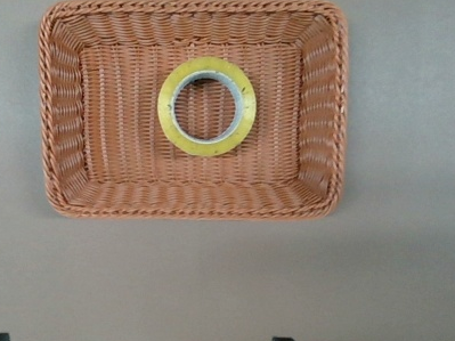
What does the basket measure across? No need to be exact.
around 245 millimeters

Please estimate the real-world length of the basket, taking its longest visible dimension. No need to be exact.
around 345 millimeters

